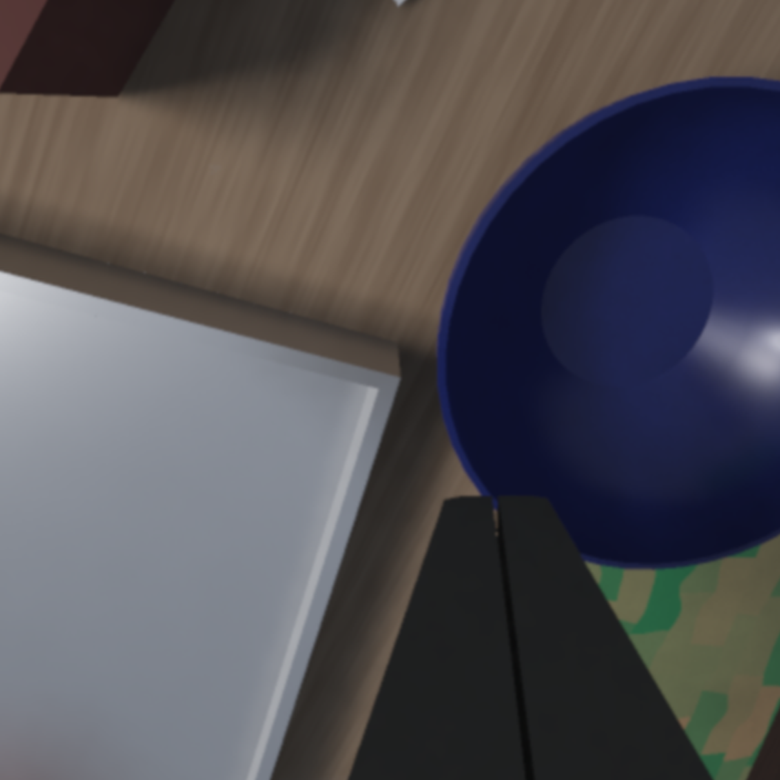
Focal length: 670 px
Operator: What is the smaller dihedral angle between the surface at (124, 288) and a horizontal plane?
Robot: 90°
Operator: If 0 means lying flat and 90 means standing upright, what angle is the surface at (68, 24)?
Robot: 90°
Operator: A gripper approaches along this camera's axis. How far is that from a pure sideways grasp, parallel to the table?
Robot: 67°
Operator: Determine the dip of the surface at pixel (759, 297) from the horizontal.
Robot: 38°
